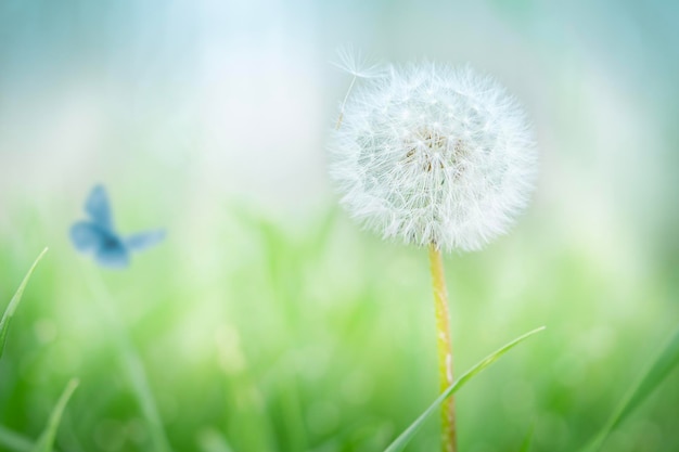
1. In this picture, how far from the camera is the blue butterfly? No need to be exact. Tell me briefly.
35 cm from the camera.
